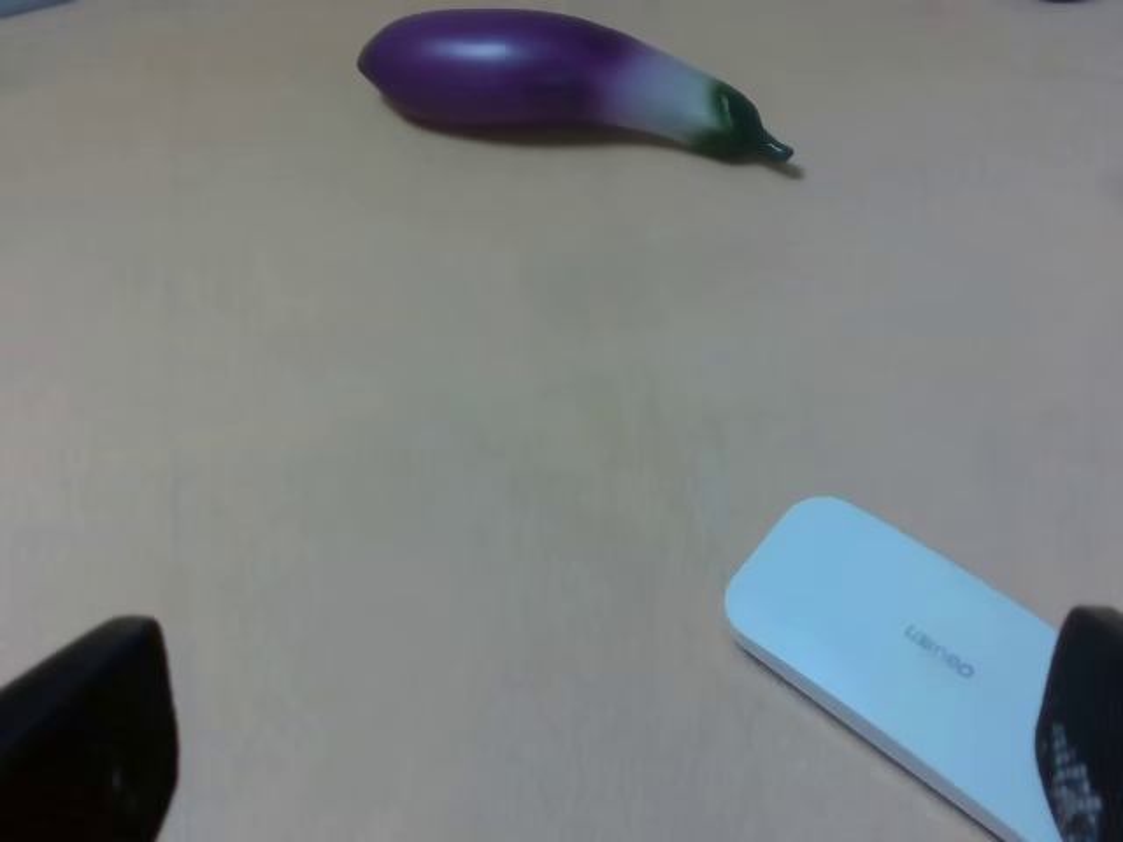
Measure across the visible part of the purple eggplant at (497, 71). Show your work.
True size ≈ 18.9 cm
Edges: (359, 57), (745, 97)
Size in pixels = √((745 - 359)² + (97 - 57)²) = 388 px
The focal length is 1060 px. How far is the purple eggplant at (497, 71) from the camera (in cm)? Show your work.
Depth = focal length · true size / size in pixels = 1060 · 18.9 / 388 = 51.6 cm
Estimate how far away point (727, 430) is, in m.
0.401
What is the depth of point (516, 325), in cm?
44.0
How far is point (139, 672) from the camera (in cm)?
11.1
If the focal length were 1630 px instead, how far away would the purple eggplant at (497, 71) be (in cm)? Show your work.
Depth = focal length · true size / size in pixels = 1630 · 18.9 / 388 = 79.4 cm
